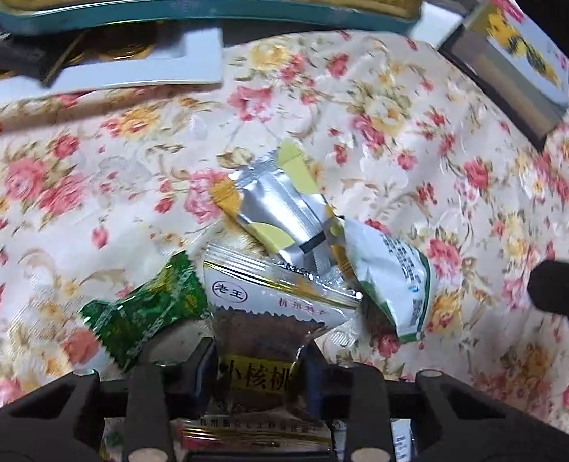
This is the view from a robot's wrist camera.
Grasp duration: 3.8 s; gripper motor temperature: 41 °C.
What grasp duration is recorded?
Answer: The recorded grasp duration is 3.8 s.
What's the distance from my viewpoint to the green candy located at x=143, y=314? Use a full sentence.
Answer: The green candy located at x=143, y=314 is at a depth of 5.9 inches.
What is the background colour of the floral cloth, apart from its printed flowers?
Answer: White or cream
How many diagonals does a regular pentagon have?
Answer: A regular pentagon has five diagonals.
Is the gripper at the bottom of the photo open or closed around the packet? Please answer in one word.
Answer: Closed
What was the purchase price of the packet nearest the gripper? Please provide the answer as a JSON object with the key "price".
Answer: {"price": "cannot be determined from the photo"}
